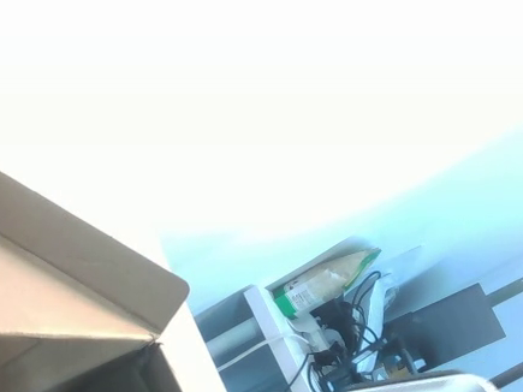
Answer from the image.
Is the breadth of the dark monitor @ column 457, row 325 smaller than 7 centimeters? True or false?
False
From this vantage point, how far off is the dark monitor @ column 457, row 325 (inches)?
82.9 inches
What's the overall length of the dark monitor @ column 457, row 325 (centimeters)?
27.1 centimeters
